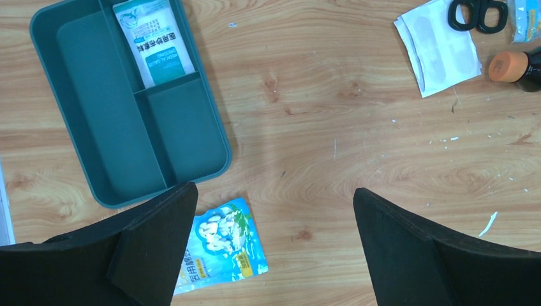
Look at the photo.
If a divider were set up midway between the brown bottle located at <515, 66> and the white packet located at <145, 17>, which compartment would the white packet located at <145, 17> end up in, from the camera's view: right or left? left
Once the photo is flipped top to bottom, which side of the frame holds the brown bottle located at <515, 66>, left or right? right
